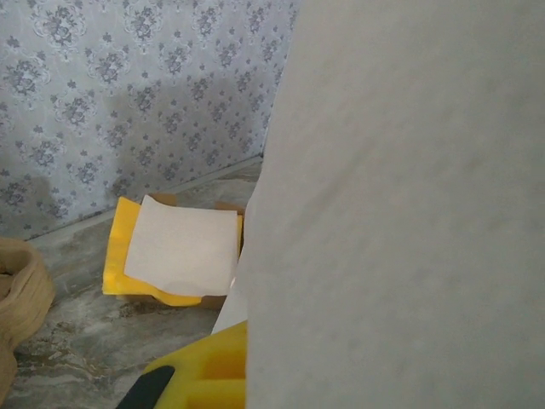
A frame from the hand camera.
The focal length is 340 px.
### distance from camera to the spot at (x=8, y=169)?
About 0.511 metres.

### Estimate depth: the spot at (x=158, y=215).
About 0.651 metres.

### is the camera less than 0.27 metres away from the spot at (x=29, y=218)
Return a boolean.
False

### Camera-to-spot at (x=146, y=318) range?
About 0.559 metres.

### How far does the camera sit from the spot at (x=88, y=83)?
About 0.510 metres.

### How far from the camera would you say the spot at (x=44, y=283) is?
About 0.466 metres.

